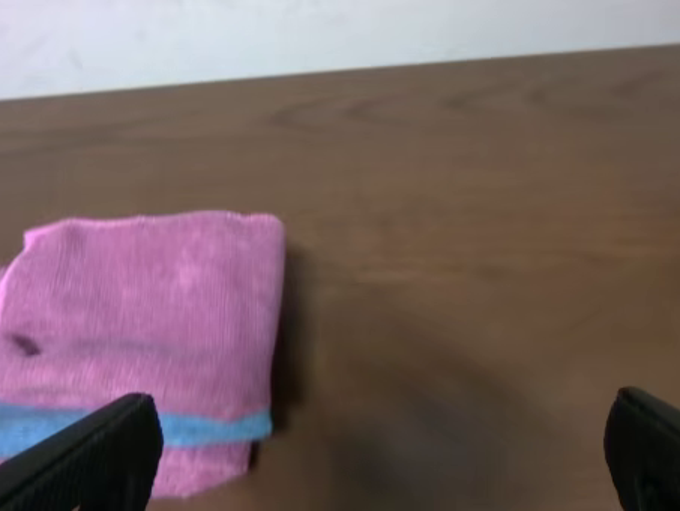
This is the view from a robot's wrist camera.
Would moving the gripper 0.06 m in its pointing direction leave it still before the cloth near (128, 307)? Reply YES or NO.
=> YES
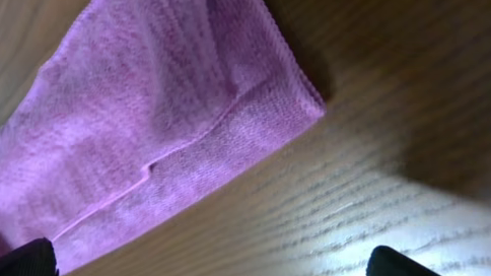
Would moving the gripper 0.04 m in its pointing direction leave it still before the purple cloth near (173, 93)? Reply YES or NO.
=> YES
